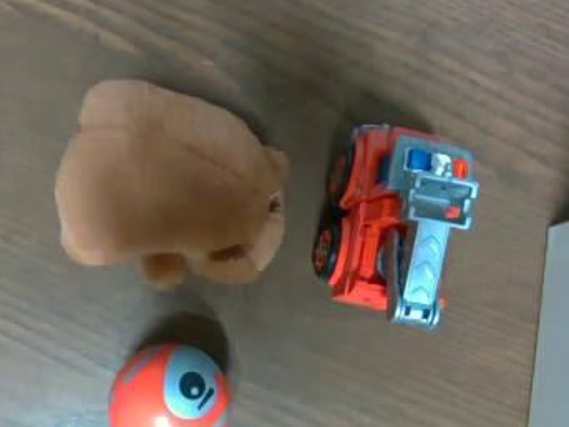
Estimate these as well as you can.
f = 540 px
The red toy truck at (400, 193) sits 23.8 centimeters from the camera.
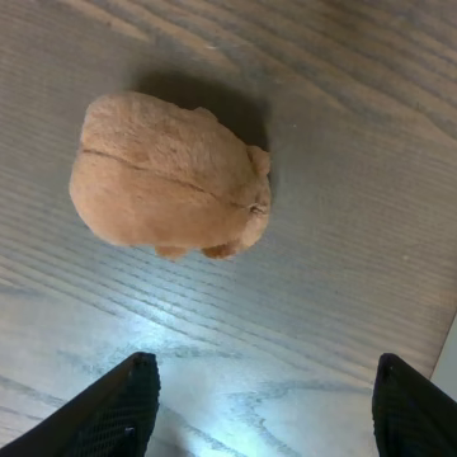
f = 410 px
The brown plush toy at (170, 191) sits 18.7 centimeters from the camera.
